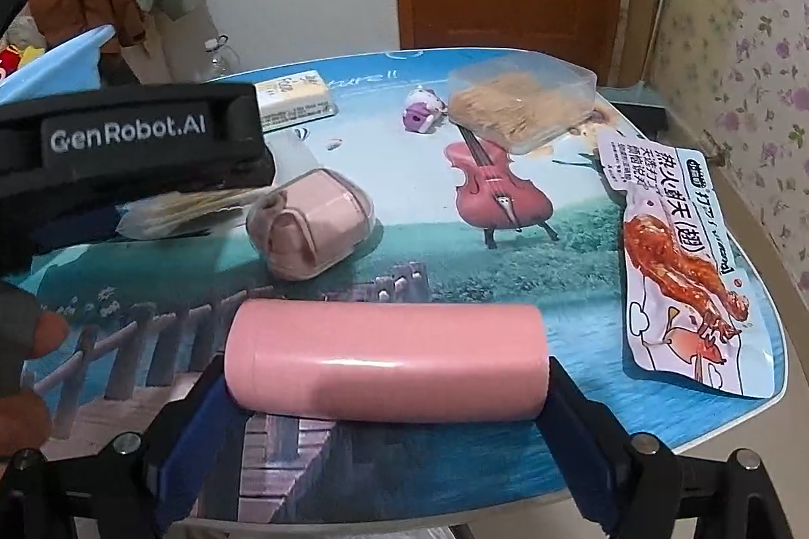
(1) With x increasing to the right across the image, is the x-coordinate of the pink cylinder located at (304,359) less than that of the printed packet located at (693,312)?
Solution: yes
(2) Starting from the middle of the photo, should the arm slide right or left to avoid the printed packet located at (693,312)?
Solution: left
